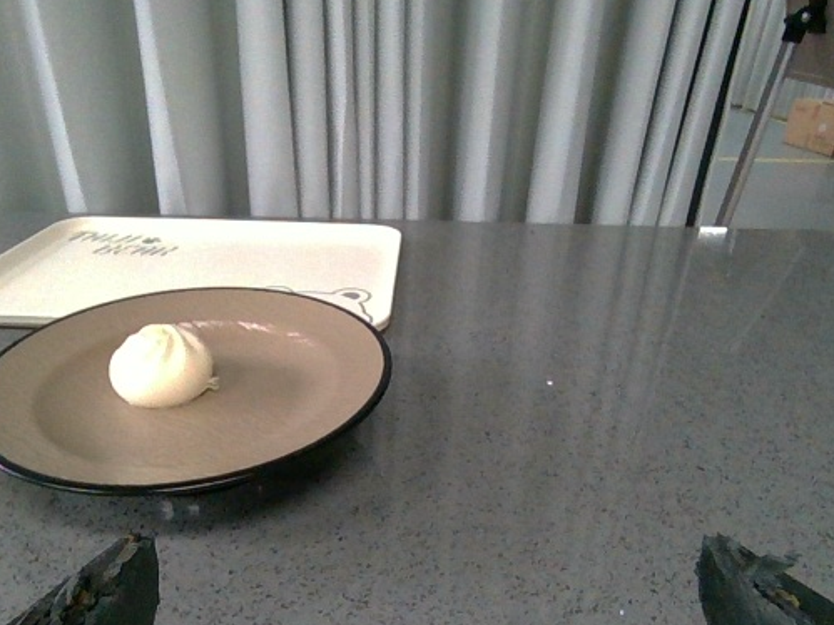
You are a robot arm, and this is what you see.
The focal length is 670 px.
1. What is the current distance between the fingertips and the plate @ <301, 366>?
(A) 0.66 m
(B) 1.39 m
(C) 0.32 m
C
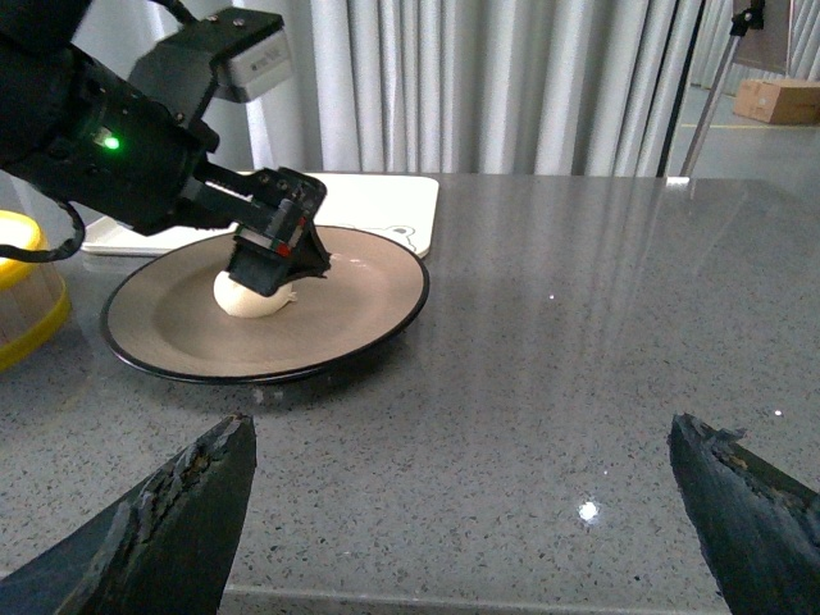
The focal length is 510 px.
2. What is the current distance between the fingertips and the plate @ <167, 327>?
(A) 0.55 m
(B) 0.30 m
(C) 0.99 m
B
